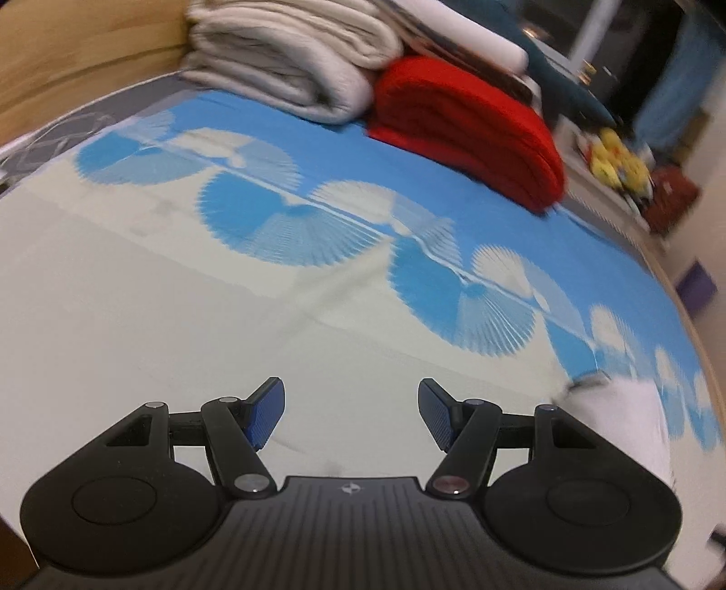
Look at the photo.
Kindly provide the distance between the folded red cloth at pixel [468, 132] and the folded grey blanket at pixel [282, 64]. approximately 50.8 centimeters
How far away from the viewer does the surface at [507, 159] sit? approximately 76.8 centimeters
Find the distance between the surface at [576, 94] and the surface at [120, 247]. approximately 117.5 centimeters
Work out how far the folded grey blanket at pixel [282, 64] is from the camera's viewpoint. approximately 69.5 centimeters
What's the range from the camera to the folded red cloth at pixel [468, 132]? approximately 74.0 centimeters
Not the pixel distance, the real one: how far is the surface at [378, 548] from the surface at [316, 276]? approximately 38.3 centimeters
